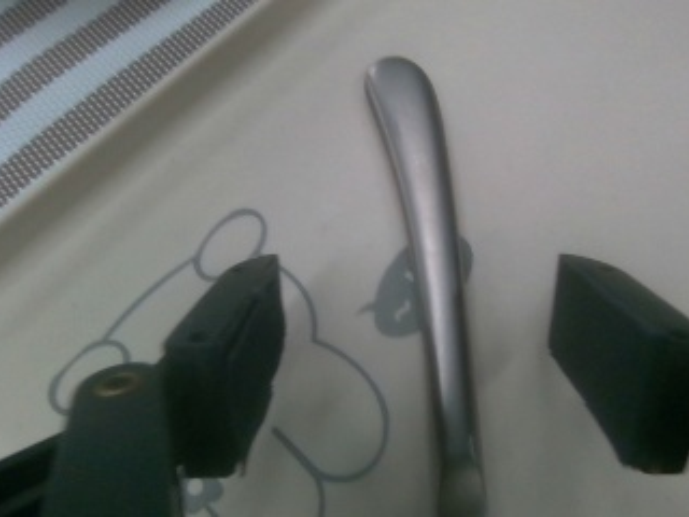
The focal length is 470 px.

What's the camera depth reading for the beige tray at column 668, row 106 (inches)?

That's 5.1 in.

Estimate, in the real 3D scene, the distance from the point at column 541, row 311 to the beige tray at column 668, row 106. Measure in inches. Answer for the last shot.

Roughly 2.9 in.

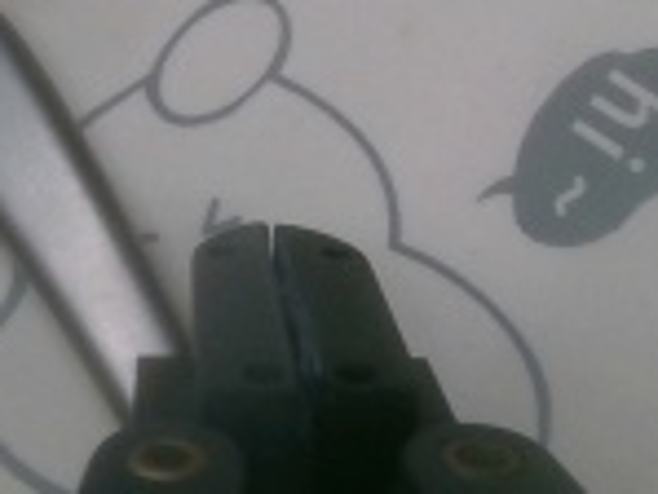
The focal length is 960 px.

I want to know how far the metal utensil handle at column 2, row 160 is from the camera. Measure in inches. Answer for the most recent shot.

I'd estimate 4.5 in.

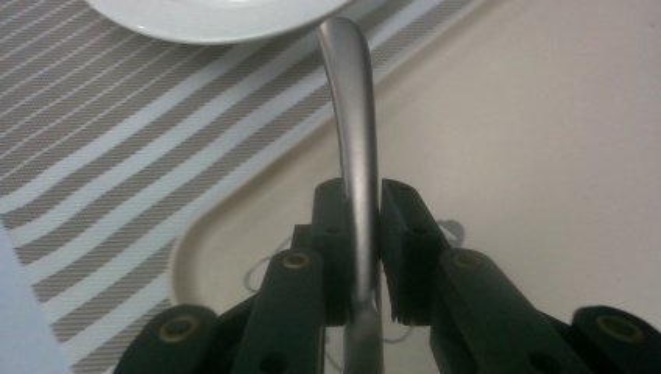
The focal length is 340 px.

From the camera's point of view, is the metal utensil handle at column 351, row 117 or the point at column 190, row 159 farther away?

I think the point at column 190, row 159.

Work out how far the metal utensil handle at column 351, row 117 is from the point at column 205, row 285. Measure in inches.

That's roughly 4.6 in.

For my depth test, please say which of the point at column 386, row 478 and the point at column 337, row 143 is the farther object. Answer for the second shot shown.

That's the point at column 337, row 143.

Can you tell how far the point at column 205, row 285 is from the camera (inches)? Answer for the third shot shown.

That's 6.5 in.

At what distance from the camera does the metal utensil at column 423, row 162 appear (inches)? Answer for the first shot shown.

The camera is 4.9 in from the metal utensil at column 423, row 162.

